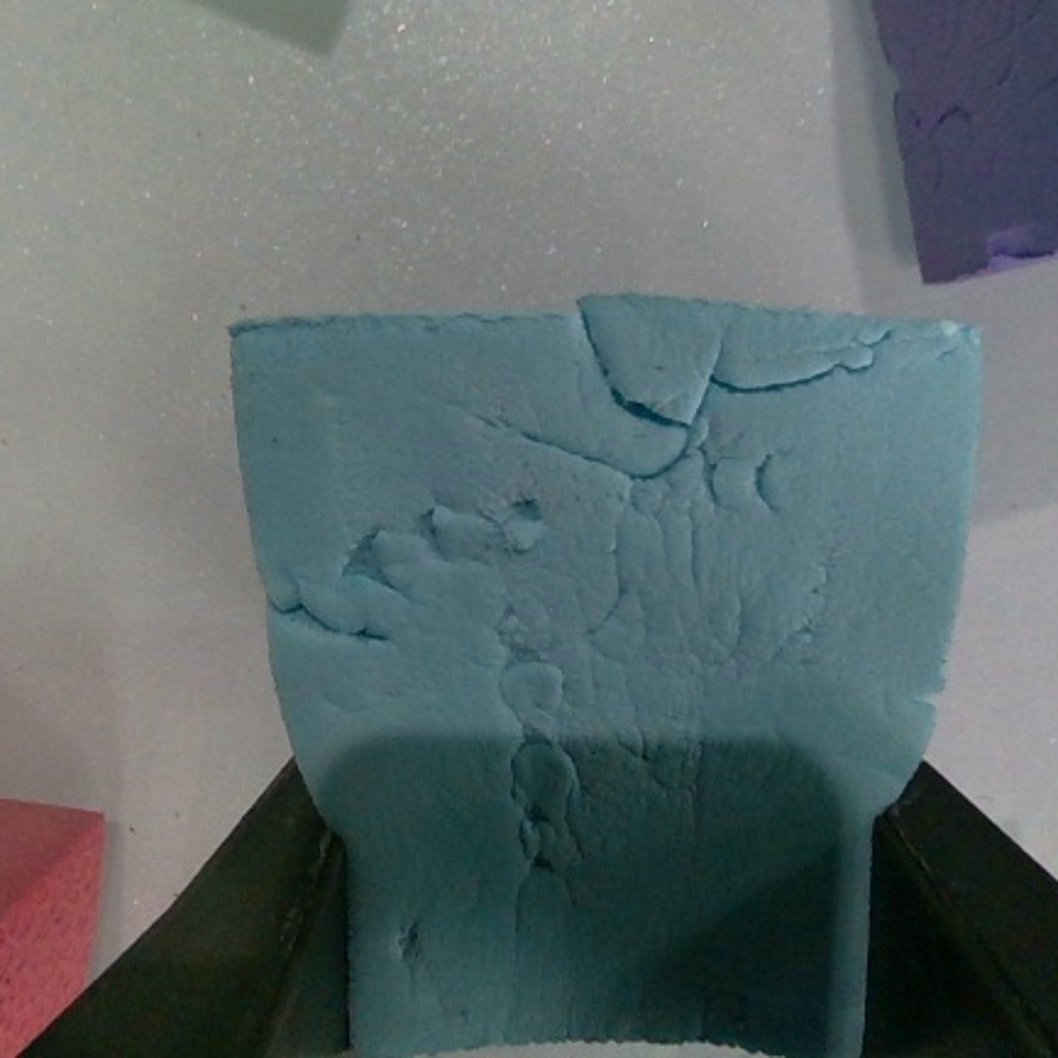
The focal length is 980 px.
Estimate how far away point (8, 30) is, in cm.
12.7
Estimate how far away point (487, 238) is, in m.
0.136
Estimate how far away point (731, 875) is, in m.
0.077
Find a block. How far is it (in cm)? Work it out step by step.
Location: (609, 670)
Opposite edges: (274, 676), (941, 676)
Size in the image = 941 - 274 = 667 px
Real size ≈ 5.1 cm
Distance from the camera = focal length × real size / size in the image = 980 × 5.1 / 667 = 7.5 cm
